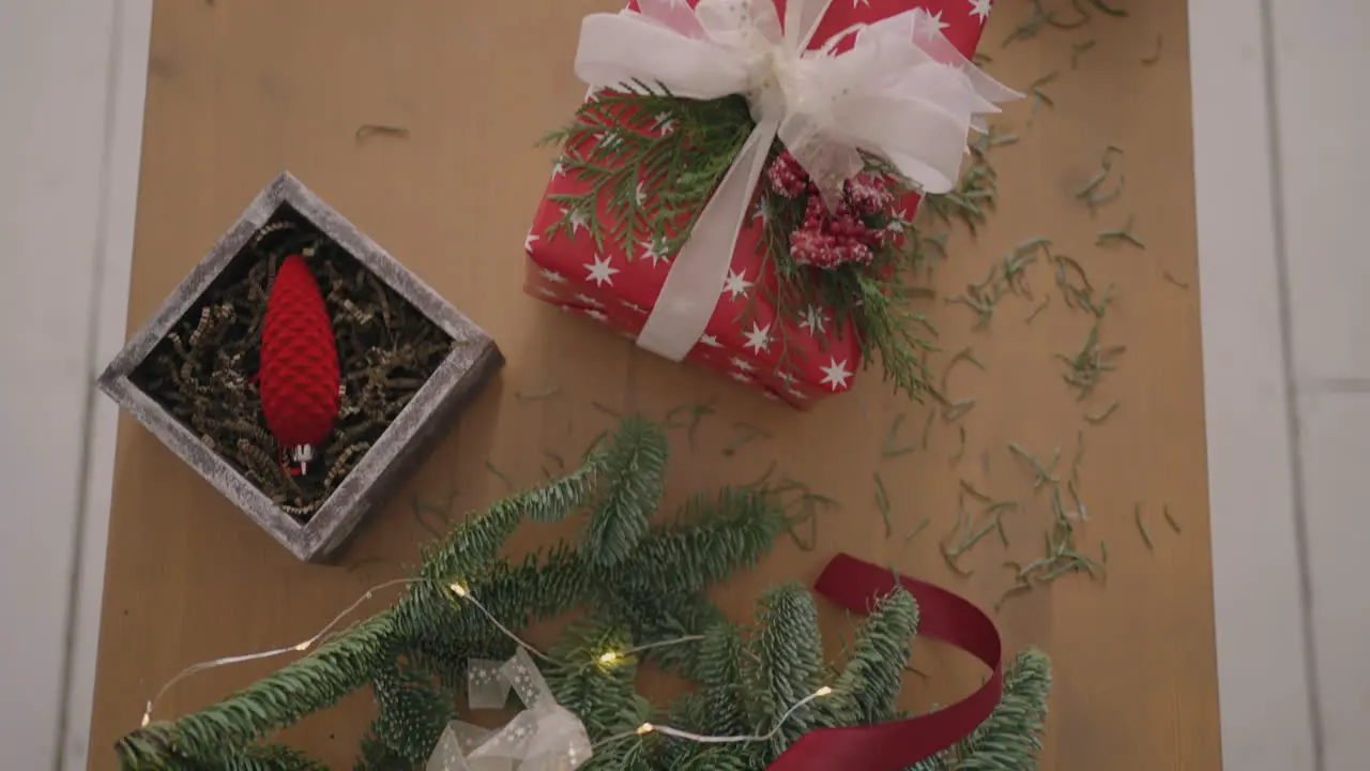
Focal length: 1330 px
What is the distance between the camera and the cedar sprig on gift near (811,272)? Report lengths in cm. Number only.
67.6
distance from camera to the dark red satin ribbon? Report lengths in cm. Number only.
60.6
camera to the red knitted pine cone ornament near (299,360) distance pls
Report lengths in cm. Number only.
65.6
